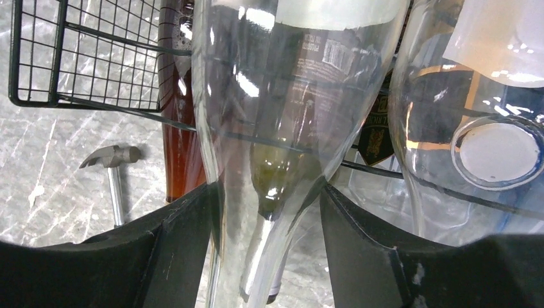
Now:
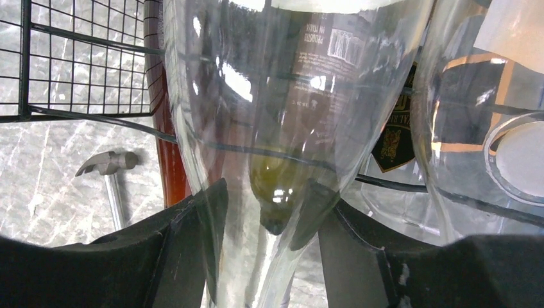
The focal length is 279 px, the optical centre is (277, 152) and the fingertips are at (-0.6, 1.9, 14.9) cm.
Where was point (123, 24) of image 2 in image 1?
[139, 27]
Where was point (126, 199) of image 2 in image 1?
[127, 192]
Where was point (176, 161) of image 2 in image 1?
[180, 154]
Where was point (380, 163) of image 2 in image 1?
[366, 159]
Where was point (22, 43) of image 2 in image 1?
[56, 39]
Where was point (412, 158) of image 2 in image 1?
[392, 153]
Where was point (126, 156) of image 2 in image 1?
[130, 150]
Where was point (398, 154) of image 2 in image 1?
[381, 151]
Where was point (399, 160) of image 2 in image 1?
[382, 156]
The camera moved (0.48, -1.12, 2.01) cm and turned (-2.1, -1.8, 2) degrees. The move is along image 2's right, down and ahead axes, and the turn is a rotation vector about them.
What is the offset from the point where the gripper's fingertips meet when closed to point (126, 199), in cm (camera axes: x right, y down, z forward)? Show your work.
Match in image 1: (127, 192)
Lens distortion: small
Without the rotation = (127, 192) rotated by (2.1, 1.8, -2) degrees = (140, 186)
Parallax in x = 140 - 126 = 14 px
Pixels from centre = 140 - 277 = -137 px
Depth = (focal length * move right - pixels from centre * move ahead) / parallax = (279 * 0.48 - (-137) * 2.01) / 14 = (133.92 - (-275.37)) / 14 = 409.29 / 14 = 29.2 cm
Right of the camera = (x - centre x) * depth / focal length = (126 - 277) * 29.2 / 279 = -15.8 cm
Down from the camera = (y - centre y) * depth / focal length = (199 - 152) * 29.2 / 279 = 4.9 cm
Offset = (right, down, depth) - fingertips = (-15.8, 4.9, 29.2) - (-0.6, 1.9, 14.9) = (-15.2, 3.0, 14.3) cm
If I closed now, would that point be between the fingertips? no
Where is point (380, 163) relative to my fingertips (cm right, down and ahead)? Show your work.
Match in image 1: (366, 159)
Lens distortion: small
Without the rotation = (366, 159) rotated by (2.1, 1.8, -2) degrees = (376, 145)
Parallax in y = 145 - 163 = -18 px
Pixels from centre = 145 - 152 = -7 px
Depth = (focal length * move down - pixels from centre * move ahead) / parallax = (279 * (-1.12) - (-7) * 2.01) / (-18) = (-312.48 - (-14.07)) / (-18) = -298.41 / (-18) = 16.6 cm
Right of the camera = (x - centre x) * depth / focal length = (380 - 277) * 16.6 / 279 = 6.1 cm
Down from the camera = (y - centre y) * depth / focal length = (163 - 152) * 16.6 / 279 = 0.7 cm
Offset = (right, down, depth) - fingertips = (6.1, 0.7, 16.6) - (-0.6, 1.9, 14.9) = (6.7, -1.2, 1.7) cm
If I closed now, would that point be between the fingertips? no
